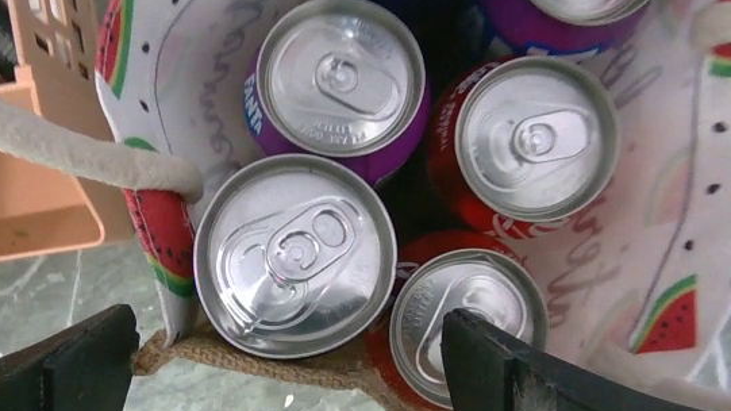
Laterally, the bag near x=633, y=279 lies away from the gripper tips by 11cm right.
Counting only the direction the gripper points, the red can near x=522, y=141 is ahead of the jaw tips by 5cm.
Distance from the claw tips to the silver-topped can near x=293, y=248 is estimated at 2cm.
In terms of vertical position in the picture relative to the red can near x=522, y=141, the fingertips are further down.
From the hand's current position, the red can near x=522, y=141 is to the right.
